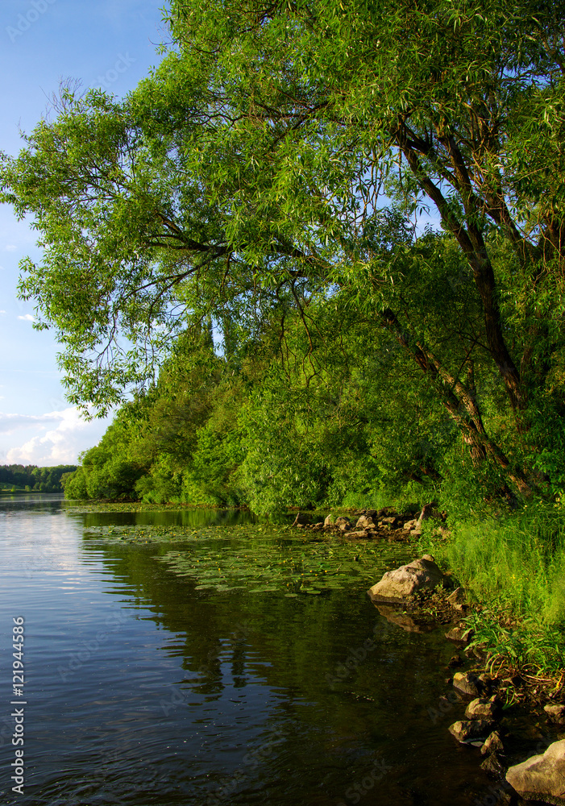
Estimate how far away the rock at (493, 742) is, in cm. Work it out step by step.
Opposite edges: (492, 731), (492, 755)
True size: about 23.0 cm
Size in the image = 755 - 731 = 24 px
Focal length: about 550 px
Depth = focal length * true size / size in the image = 550 * 23.0 / 24 = 527.1 cm
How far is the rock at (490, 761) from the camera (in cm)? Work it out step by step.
Opposite edges: (485, 758), (504, 772)
True size: about 22.4 cm
Size in the image = sqrt((504 - 485)^2 + (772 - 758)^2) = 24 px
Depth = focal length * true size / size in the image = 550 * 22.4 / 24 = 513.3 cm
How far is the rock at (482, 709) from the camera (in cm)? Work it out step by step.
Opposite edges: (466, 708), (499, 708)
True size: about 36.8 cm
Size in the image = 499 - 466 = 33 px
Depth = focal length * true size / size in the image = 550 * 36.8 / 33 = 613.3 cm
